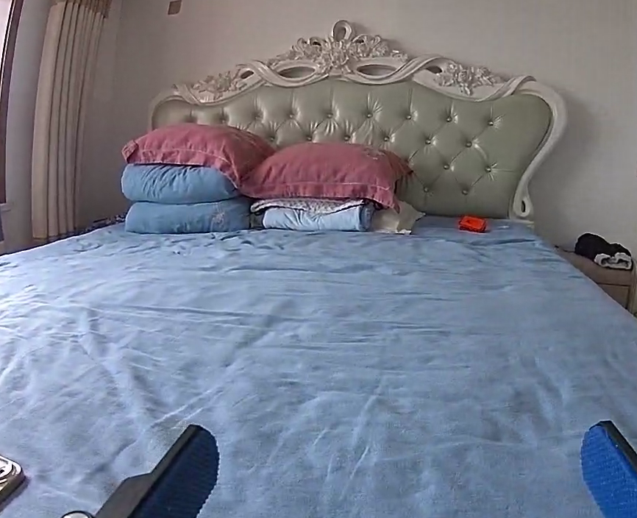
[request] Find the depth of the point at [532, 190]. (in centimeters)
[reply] 198.7 cm
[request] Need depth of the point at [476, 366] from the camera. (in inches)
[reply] 19.7 in
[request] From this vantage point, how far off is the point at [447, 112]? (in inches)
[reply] 76.9 in
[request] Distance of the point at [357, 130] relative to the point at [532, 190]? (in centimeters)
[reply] 88.7 cm
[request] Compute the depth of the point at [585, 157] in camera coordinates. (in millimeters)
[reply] 1890 mm
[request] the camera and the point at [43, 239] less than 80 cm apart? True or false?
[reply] False
